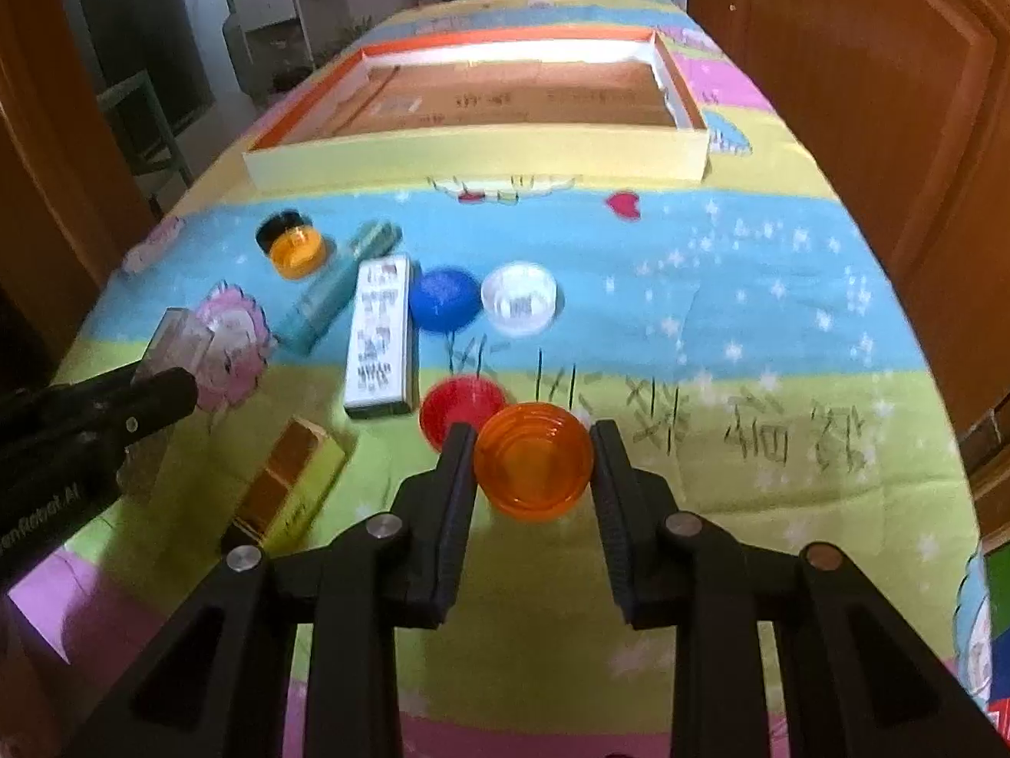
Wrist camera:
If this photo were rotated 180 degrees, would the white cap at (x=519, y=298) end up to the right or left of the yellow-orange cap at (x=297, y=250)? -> Left.
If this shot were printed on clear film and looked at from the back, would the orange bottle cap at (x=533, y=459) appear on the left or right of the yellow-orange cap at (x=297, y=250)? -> Left.
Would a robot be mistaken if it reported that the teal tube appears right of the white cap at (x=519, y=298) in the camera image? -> Yes.
